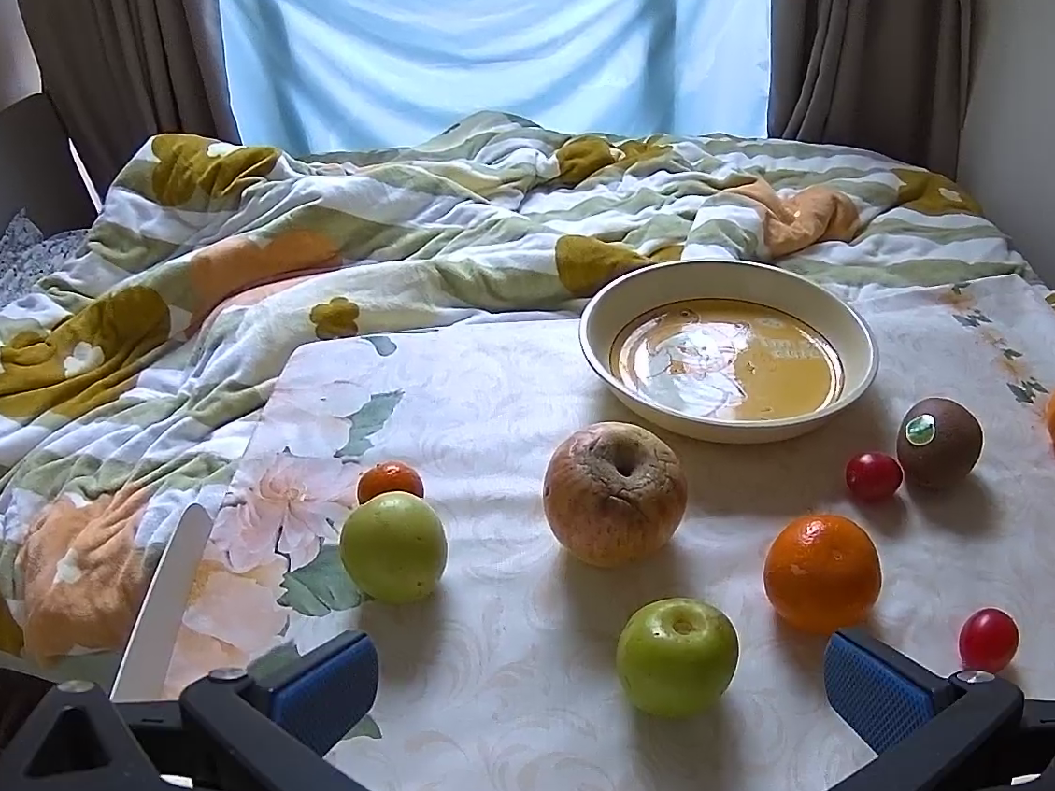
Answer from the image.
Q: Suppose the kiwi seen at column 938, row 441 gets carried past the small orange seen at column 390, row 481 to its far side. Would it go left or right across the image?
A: Left.
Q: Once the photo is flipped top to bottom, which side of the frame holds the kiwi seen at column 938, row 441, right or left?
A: Right.
